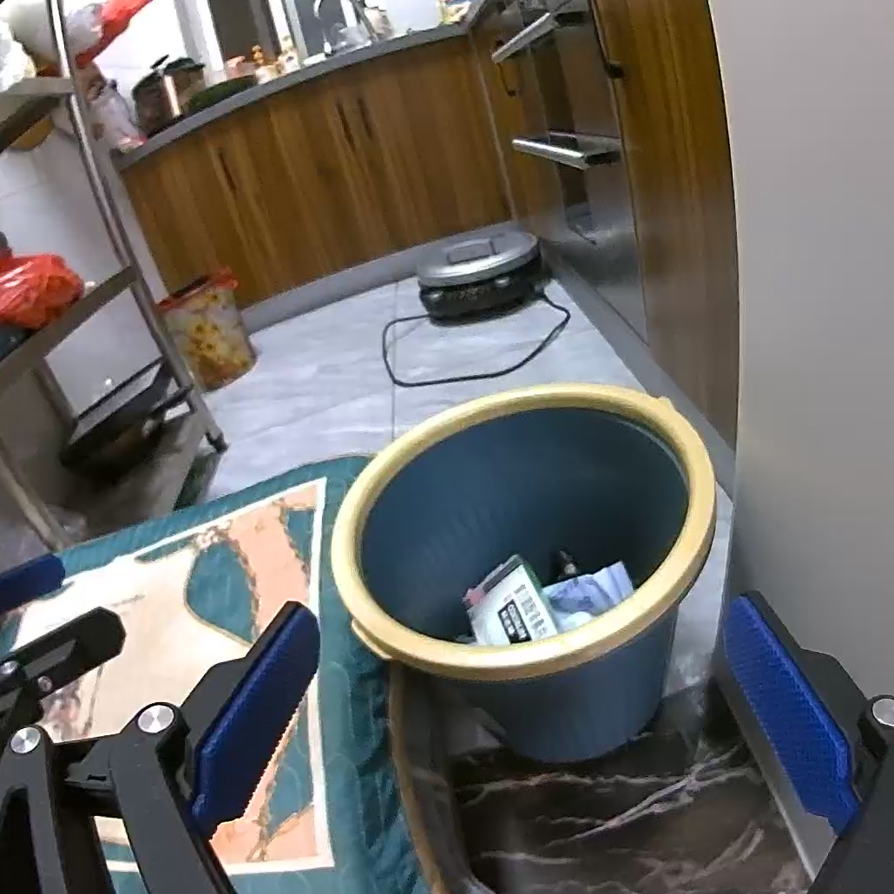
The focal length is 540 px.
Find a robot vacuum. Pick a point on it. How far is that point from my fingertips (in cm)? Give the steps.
Where the fingertips would meet: at (529, 607), depth: about 12.9 cm
Robot vacuum: at (482, 274), depth: about 122.7 cm
Ahead = object depth - fingertip depth = 122.7 - 12.9 = 109.8 cm
Right of the fingertips: about -10.4 cm
Down from the fingertips: about -48.0 cm
Total distance = sqrt(ahead^2 + right^2 + down^2) = sqrt(109.8^2 + (-10.4)^2 + (-48.0)^2) = 120.3 cm
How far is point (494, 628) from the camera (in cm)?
44.5
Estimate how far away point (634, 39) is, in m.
0.430
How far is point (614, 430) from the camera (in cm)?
41.6
